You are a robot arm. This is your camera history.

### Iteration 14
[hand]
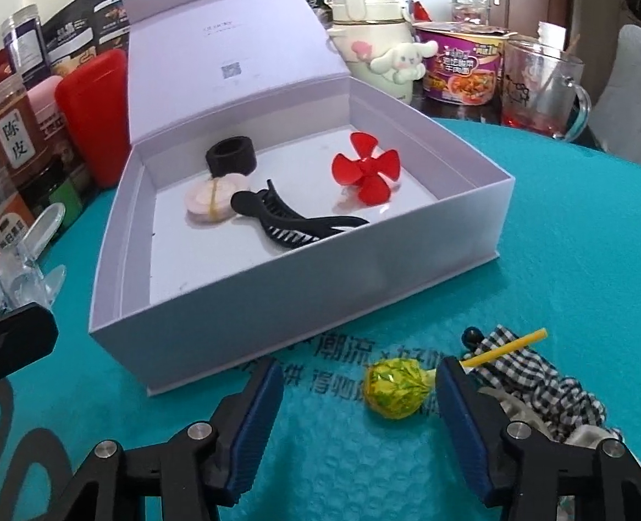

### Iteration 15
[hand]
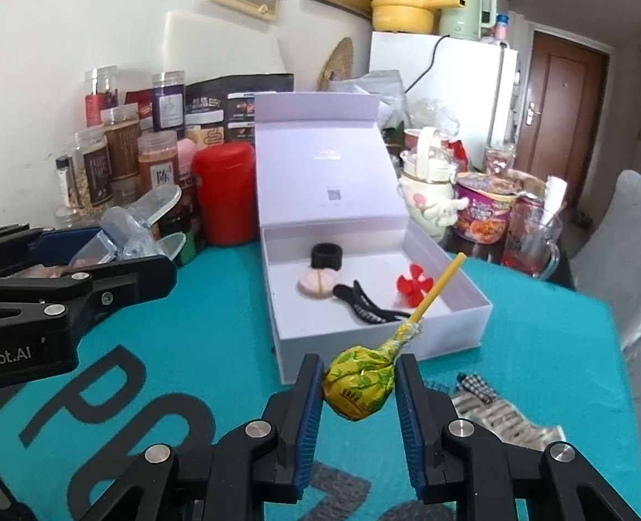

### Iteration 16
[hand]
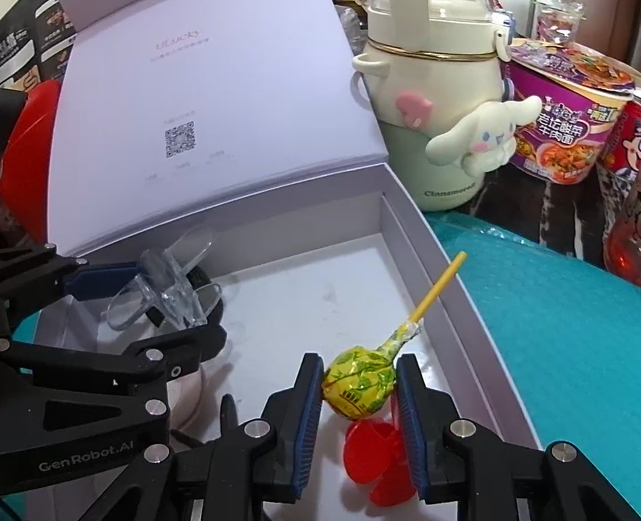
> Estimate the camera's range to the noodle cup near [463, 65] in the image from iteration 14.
about 13.6 inches
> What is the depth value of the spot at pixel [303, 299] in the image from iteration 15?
about 16.3 inches
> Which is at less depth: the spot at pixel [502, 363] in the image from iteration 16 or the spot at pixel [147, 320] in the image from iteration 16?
the spot at pixel [502, 363] in the image from iteration 16
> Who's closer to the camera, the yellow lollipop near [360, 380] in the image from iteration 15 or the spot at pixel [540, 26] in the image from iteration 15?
the yellow lollipop near [360, 380] in the image from iteration 15
